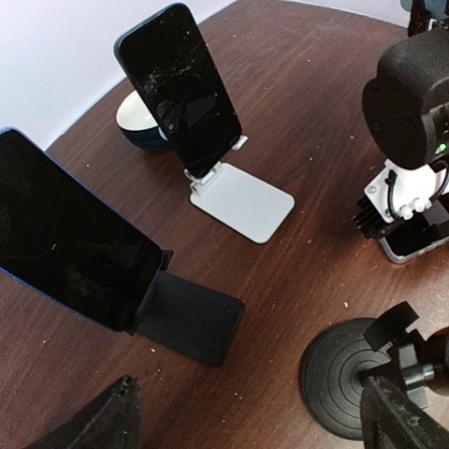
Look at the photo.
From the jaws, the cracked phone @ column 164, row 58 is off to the left as seen in the photo.
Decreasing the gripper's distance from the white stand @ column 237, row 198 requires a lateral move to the left.
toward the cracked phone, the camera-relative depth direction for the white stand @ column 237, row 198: closer
